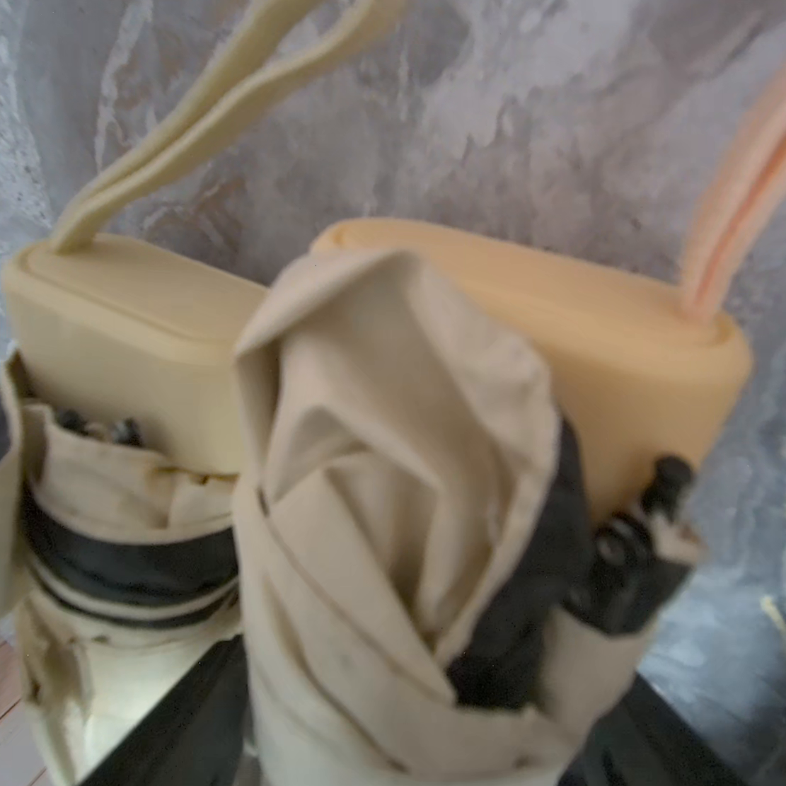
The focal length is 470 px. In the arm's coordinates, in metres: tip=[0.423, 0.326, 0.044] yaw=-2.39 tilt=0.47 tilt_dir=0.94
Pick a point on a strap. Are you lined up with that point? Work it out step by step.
Strap: pixel (241, 86)
Where the gripper would land: (471, 555)
Error right in the picture: about -0.036 m
Error up in the picture: about 0.092 m
Picture right, in the arm's axes = (cos(yaw), sin(yaw)) = (cos(-2.39), sin(-2.39)) = (-0.731, -0.683)
Picture up, in the arm's axes = (-sin(yaw), cos(yaw)) = (0.683, -0.731)
Move = error right * picture right + error up * picture up = -0.036 * (-0.731, -0.683) + 0.092 * (0.683, -0.731) = (0.089, -0.043) m
Target = tip + move = (0.423, 0.326) + (0.089, -0.043) = (0.512, 0.283) m
Distance to move = sqrt(0.089^2 + (-0.043)^2) = 0.099 m
Lined up (within 0.02 m)? 0.099 >= 0.02, so no
